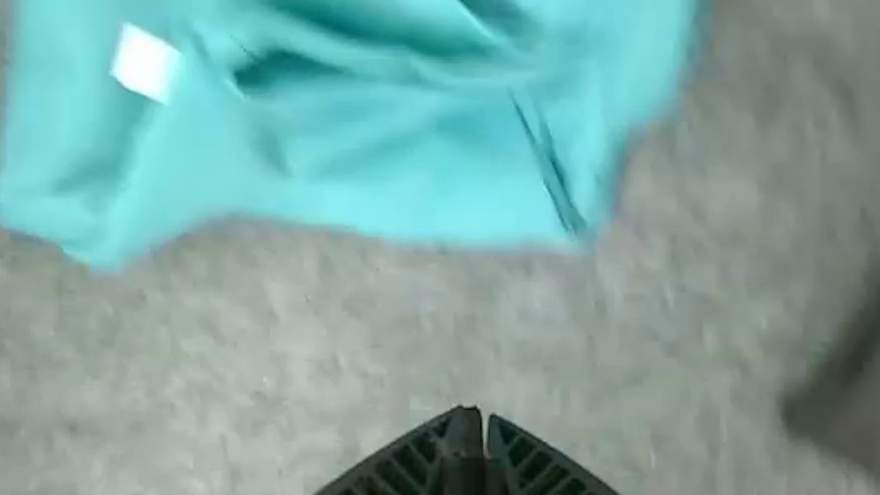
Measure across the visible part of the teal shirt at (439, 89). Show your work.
Physical size ≈ 17.6 cm
Edge pixels: (5, 89), (675, 89)
Apparent size = 675 - 5 = 670 px
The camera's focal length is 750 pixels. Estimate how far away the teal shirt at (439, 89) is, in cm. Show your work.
Depth = focal length × physical size / apparent size = 750 × 17.6 / 670 = 19.7 cm
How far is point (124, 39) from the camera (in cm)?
18.8
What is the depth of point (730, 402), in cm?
25.0
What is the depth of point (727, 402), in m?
0.250
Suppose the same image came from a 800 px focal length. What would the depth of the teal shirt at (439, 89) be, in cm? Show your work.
Depth = focal length × physical size / apparent size = 800 × 17.6 / 670 = 21.0 cm
